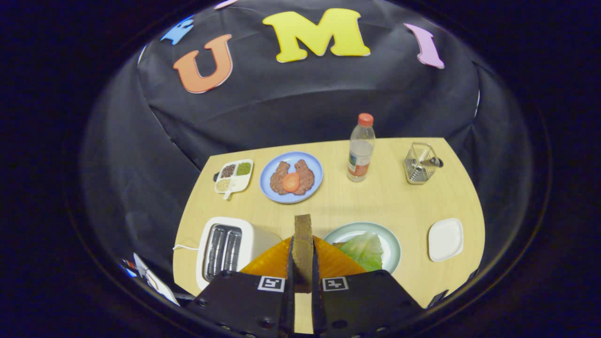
**Question:** Edge to edge, how wide is the blue plate at <291, 157> in inches? Format: JSON
**Answer:** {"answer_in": 8.1}

**Question:** Which has the larger depth value, the blue plate at <291, 157> or the green plate at <358, 228>? Format: JSON
**Answer:** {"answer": "blue plate"}

